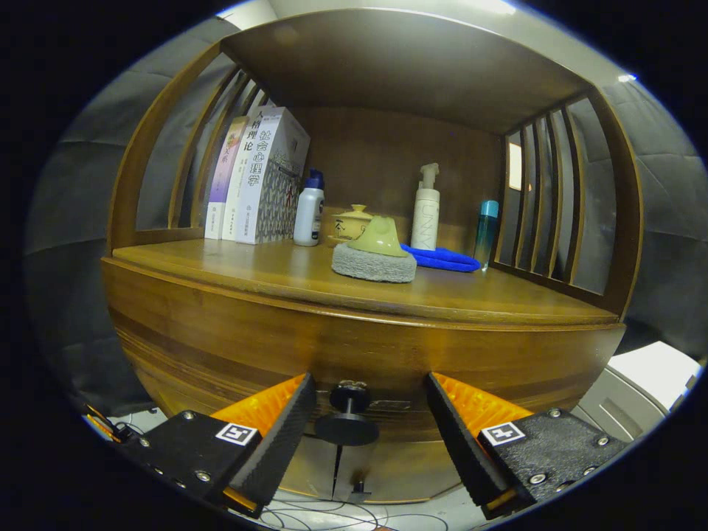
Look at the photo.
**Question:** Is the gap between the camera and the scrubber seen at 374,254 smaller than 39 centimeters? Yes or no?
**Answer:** yes

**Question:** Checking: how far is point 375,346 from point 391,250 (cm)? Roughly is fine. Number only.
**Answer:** 10

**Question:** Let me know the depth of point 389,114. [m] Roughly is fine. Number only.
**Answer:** 0.43

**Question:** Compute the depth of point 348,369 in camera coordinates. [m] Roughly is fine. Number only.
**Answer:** 0.14

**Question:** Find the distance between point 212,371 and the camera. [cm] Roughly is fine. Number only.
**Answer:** 14

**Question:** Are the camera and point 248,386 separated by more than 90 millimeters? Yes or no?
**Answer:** yes

